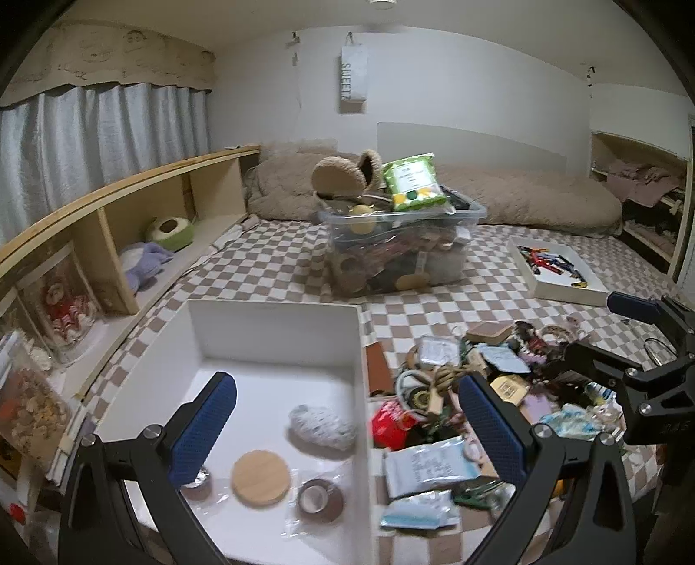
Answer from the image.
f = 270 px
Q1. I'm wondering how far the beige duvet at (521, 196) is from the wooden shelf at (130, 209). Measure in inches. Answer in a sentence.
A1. It's about 58.7 inches.

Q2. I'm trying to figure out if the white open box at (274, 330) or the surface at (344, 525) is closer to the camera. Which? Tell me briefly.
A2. Should be the surface at (344, 525).

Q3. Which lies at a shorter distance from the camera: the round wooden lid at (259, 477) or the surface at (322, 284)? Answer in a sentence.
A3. The nearer one is the round wooden lid at (259, 477).

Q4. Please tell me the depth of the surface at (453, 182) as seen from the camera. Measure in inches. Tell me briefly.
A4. 39.6 inches from the camera.

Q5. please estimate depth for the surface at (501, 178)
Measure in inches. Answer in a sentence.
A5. It's 37.9 inches away.

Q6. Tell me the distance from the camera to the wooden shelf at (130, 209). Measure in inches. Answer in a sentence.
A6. The wooden shelf at (130, 209) sits about 24.7 inches away.

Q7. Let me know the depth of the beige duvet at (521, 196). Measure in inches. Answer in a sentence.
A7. I'd estimate 35.4 inches.

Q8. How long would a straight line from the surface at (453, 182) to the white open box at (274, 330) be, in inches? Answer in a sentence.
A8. My estimate is 39.7 inches.

